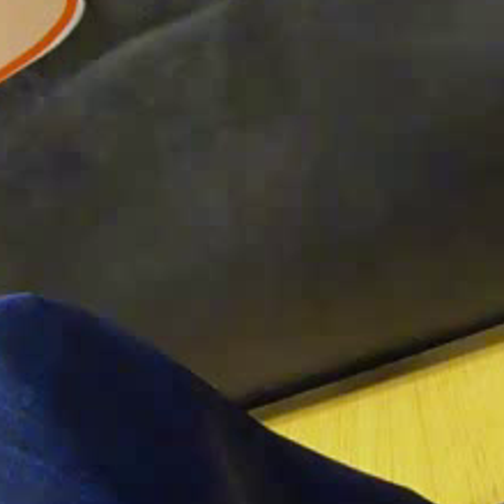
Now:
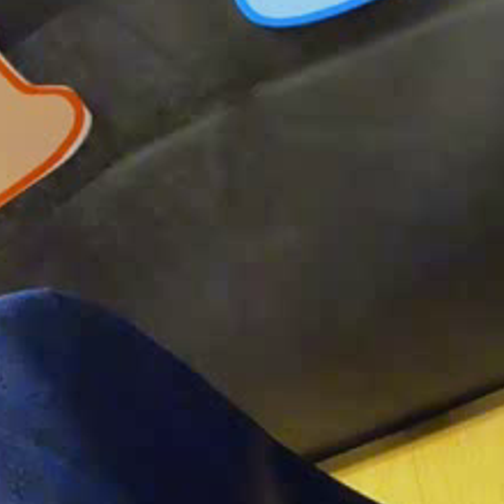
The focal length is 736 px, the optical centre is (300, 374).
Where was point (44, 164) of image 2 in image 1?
[30, 52]
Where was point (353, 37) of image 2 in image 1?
out of view
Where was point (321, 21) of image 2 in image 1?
out of view
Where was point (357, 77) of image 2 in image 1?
out of view
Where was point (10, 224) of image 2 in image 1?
out of view
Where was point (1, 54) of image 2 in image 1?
out of view
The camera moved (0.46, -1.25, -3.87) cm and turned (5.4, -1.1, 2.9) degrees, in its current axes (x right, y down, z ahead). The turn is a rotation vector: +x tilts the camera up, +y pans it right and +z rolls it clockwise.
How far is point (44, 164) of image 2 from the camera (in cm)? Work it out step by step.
In image 1: (30, 52)
Lens distortion: too large to triangulate
Depth by eye ≈ 38.6 cm
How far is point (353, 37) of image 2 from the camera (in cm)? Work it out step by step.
In image 1: out of view, so can't triangulate
Depth by eye ≈ 35.4 cm
